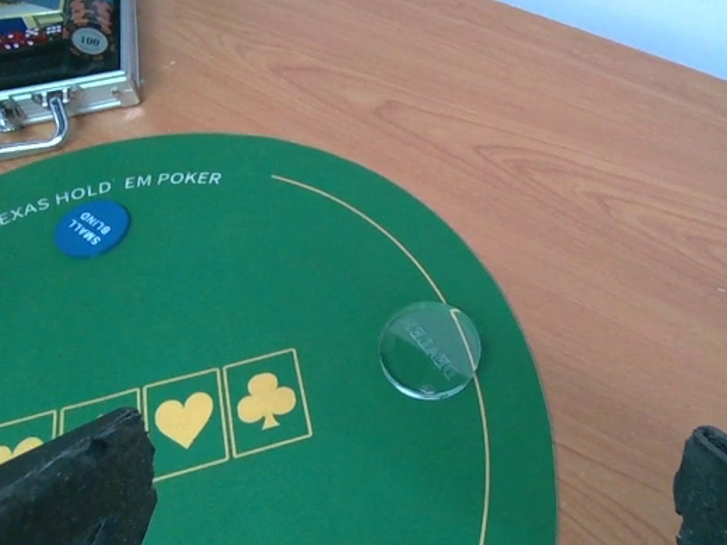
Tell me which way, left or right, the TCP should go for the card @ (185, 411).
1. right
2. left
2
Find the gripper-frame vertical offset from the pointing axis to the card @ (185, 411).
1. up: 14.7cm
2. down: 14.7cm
2
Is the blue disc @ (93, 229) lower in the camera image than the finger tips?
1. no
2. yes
1
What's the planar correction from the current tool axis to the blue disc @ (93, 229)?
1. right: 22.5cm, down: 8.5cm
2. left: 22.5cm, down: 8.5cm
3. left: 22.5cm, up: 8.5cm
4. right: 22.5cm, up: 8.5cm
2
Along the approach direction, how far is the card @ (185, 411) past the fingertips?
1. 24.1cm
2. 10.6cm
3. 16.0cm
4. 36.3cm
3
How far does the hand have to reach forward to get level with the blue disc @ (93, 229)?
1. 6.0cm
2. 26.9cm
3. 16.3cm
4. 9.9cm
2
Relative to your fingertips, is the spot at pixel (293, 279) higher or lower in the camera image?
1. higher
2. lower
1
